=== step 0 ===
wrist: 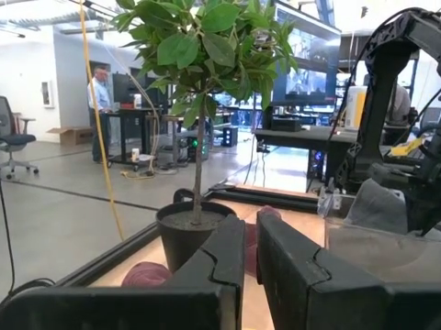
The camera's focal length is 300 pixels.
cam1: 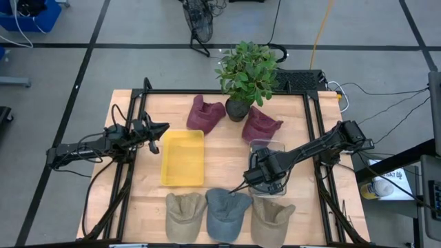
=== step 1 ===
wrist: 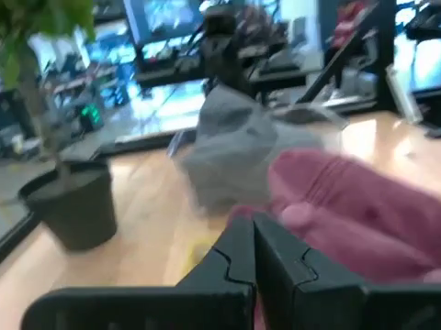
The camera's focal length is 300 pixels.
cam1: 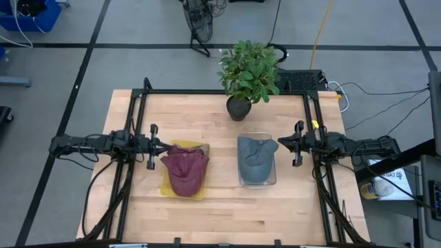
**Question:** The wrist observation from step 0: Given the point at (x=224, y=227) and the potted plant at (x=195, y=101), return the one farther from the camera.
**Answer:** the potted plant at (x=195, y=101)

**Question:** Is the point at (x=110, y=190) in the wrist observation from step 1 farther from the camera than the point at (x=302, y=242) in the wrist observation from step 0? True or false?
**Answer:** true

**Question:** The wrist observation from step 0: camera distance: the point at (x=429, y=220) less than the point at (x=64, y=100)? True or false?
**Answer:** true

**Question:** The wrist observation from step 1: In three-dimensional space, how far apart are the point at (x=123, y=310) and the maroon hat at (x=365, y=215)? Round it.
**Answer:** 19 cm

